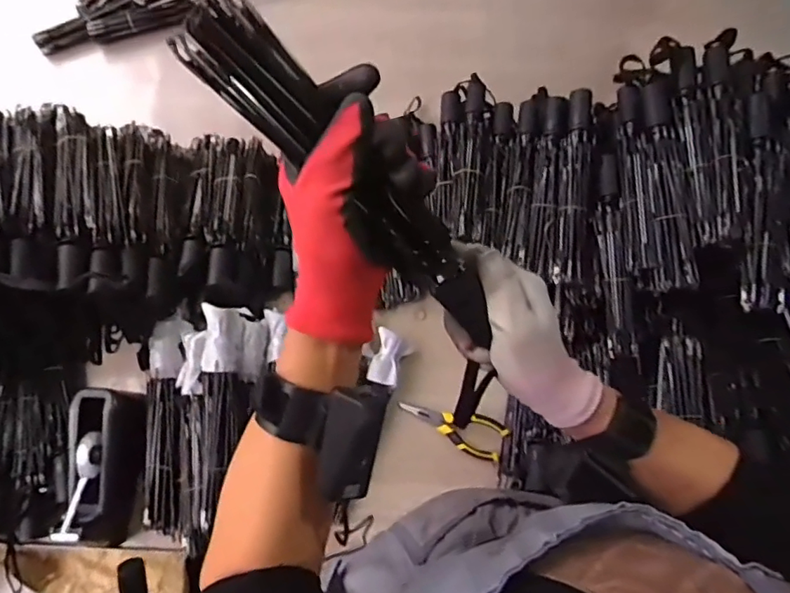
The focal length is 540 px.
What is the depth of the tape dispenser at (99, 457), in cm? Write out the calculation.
Opposite edges: (113, 389), (90, 543)
Physical size ~ 20.4 cm
Size in pixels = sqrt((113 - 90)**2 + (543 - 389)**2) = 156 px
Distance = focal length * physical size / size in pixels = 540 * 20.4 / 156 = 70.6 cm
